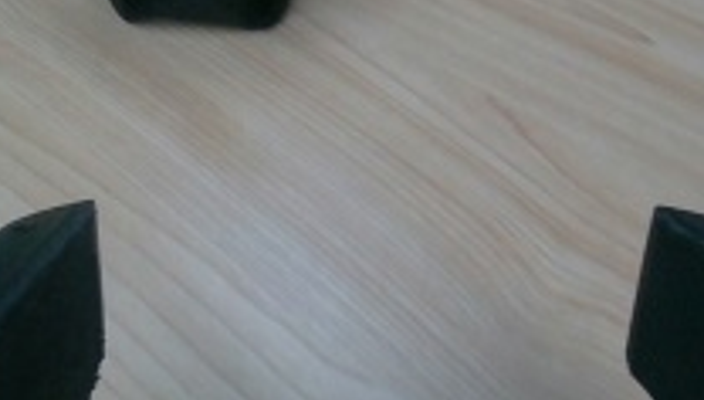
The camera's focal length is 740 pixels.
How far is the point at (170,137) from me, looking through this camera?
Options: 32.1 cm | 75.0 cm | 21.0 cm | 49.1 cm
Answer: 21.0 cm
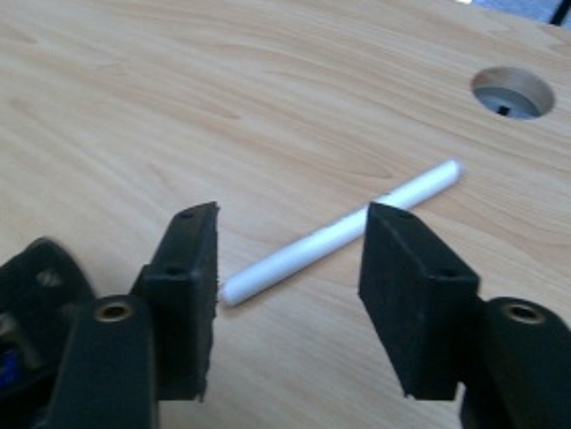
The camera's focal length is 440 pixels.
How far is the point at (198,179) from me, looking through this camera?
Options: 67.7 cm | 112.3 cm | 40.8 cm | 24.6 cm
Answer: 24.6 cm
